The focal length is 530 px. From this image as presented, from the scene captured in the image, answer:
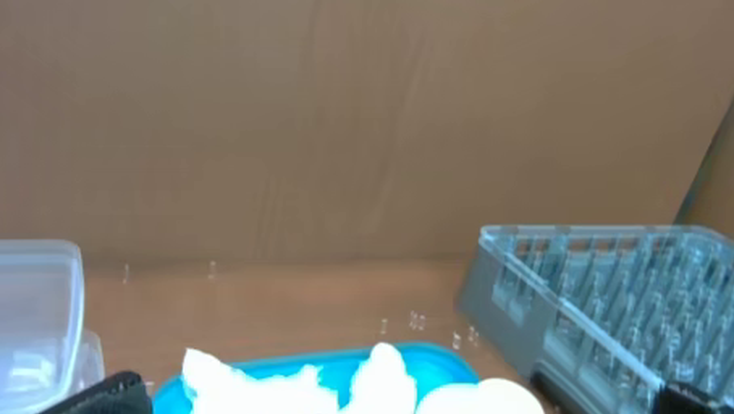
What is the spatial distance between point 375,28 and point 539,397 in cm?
44.7

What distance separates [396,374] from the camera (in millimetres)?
483

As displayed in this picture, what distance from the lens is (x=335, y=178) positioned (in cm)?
67.5

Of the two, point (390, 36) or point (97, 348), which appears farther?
point (390, 36)

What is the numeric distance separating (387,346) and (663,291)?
49.5 centimetres

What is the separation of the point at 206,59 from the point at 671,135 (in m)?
0.768

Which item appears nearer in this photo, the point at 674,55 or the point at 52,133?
the point at 52,133

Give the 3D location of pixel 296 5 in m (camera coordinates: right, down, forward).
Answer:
(-0.074, -0.214, 0.568)

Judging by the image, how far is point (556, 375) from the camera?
525 millimetres

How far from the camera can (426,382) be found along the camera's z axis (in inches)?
20.75

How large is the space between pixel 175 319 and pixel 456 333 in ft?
1.034

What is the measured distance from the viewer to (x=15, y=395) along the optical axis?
42.6cm

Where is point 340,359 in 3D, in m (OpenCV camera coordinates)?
(-0.026, 0.152, 0.524)

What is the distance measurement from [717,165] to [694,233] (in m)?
0.259

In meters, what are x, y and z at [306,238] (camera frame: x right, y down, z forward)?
(-0.078, 0.042, 0.700)

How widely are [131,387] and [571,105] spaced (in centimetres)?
77.8

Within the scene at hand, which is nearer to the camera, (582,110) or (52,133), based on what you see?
(52,133)

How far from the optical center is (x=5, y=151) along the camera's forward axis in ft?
1.760

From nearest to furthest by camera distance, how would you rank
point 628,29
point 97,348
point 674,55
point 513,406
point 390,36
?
point 513,406 → point 97,348 → point 390,36 → point 628,29 → point 674,55

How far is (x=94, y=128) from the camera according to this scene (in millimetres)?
555

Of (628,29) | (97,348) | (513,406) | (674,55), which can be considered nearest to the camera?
(513,406)

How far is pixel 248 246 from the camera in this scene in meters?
0.674

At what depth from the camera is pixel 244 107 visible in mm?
597
